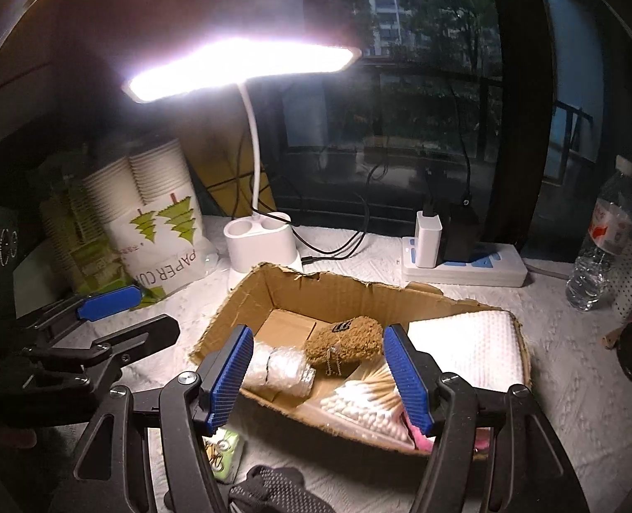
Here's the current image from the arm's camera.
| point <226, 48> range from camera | 10.0 centimeters |
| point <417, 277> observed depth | 31.1 centimeters |
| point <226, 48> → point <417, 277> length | 31.2 centimeters |
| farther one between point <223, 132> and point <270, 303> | point <223, 132> |
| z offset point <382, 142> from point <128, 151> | 17.3 centimeters |
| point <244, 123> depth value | 35.3 centimeters |
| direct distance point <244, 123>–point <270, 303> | 27.9 centimeters |
